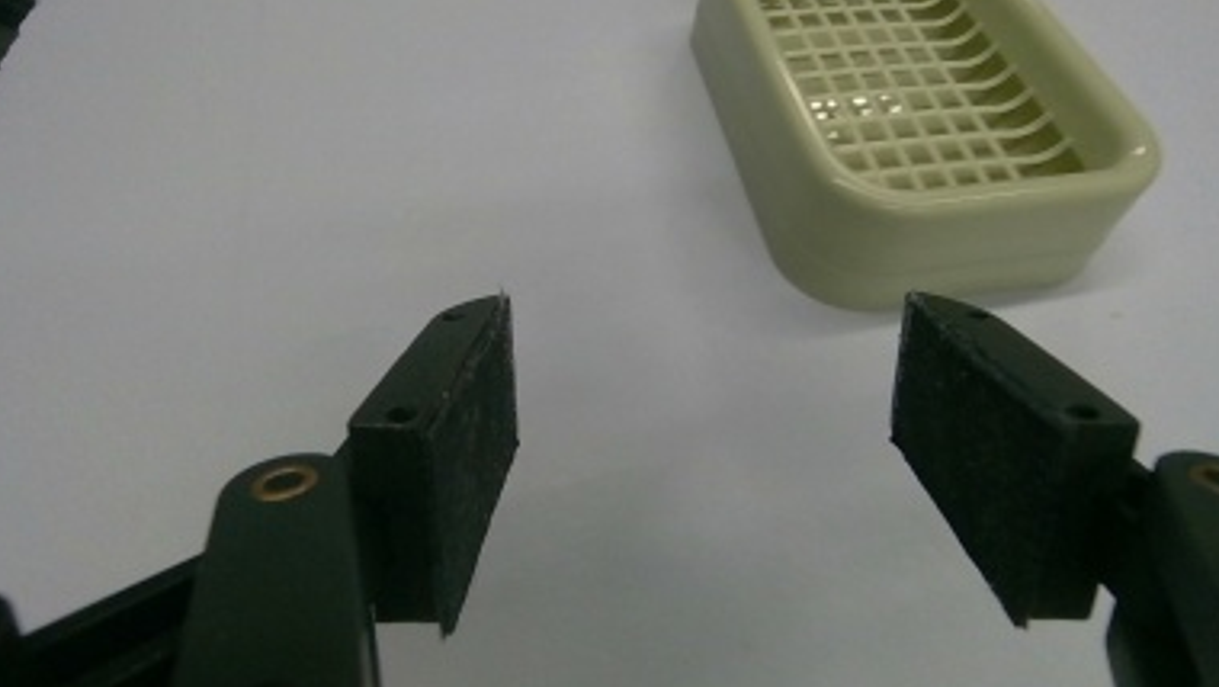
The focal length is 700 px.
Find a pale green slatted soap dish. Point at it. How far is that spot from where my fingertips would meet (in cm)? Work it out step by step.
Where the fingertips would meet: at (694, 351), depth ≈ 11.4 cm
Pale green slatted soap dish: at (944, 149), depth ≈ 17.8 cm
Forward = object depth - fingertip depth = 17.8 - 11.4 = 6.4 cm
Right of the fingertips ≈ 7.0 cm
Down from the fingertips ≈ -4.8 cm
Distance = sqrt(forward^2 + right^2 + down^2) = sqrt(6.4^2 + 7.0^2 + (-4.8)^2) = 10.6 cm
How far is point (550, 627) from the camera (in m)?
0.123
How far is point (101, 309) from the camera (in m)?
0.157
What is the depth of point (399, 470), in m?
0.068
